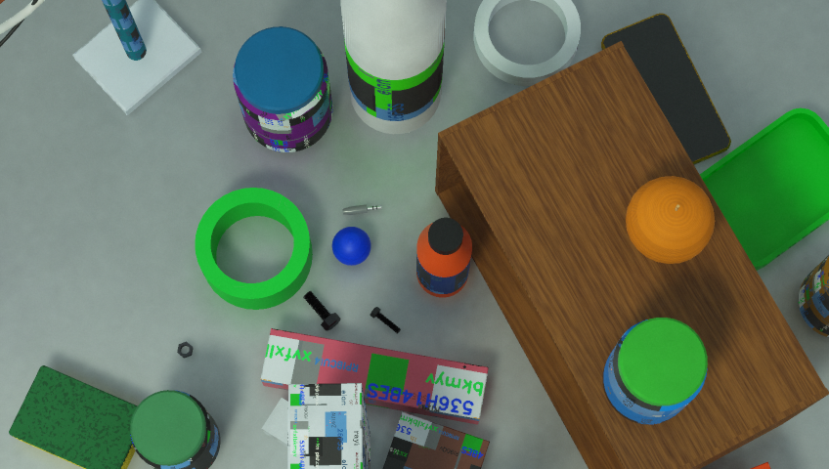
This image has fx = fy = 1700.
Determine whether the ball is wider than 0.08 metres. (Y/N)
N
Say the depth of the tray. A rough figure will do. Tell me briefly.
From where the picture was taken, the tray is about 1.6 metres away.
So how far away from us is the ball in this picture? A rough figure will do. Tell me briefly.
From where the picture was taken, the ball is about 1.6 metres away.
